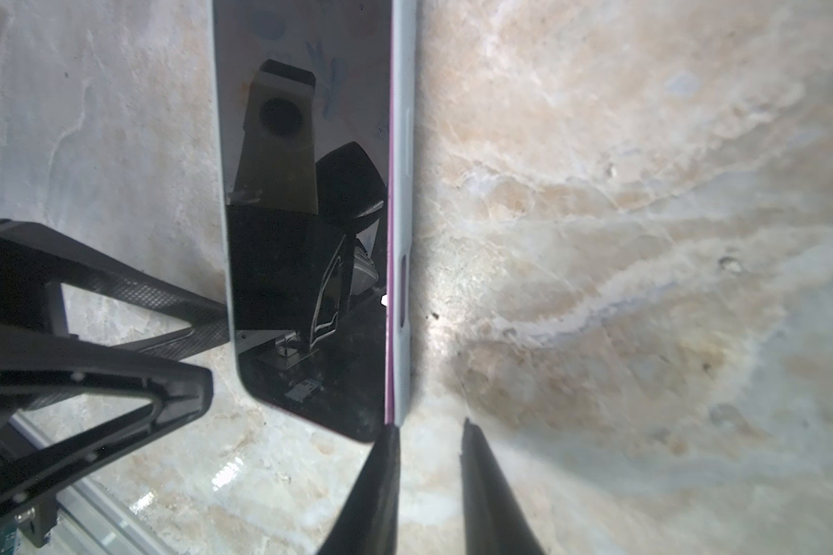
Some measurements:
### After a 0.04 m push forward along its pointing axis, is the end effector still shy of the phone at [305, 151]? Answer in JSON.
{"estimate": true}

### In the end effector frame, what up/down move lines me up with the phone? Give it in m. A rough figure will do. Answer in JSON. Count up as positive.
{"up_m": 0.06}

### Where do I need to move, side to side and up and down, to be pointing at the case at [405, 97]? Give it in m. A rough figure will do. Answer in JSON. Positive means right and up.
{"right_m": -0.01, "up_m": 0.08}

